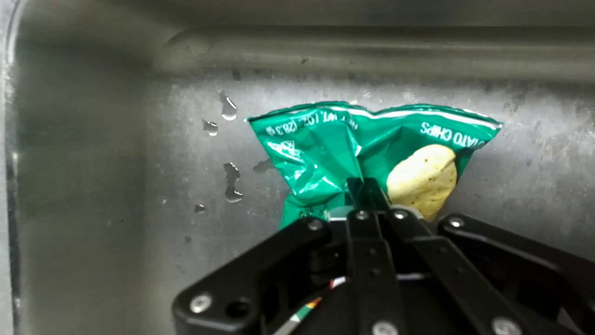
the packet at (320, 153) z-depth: 17.2 centimetres
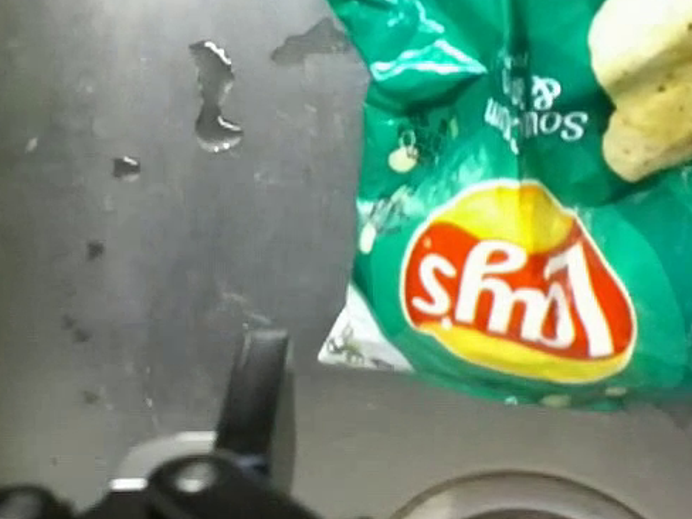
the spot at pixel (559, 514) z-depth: 31.4 centimetres
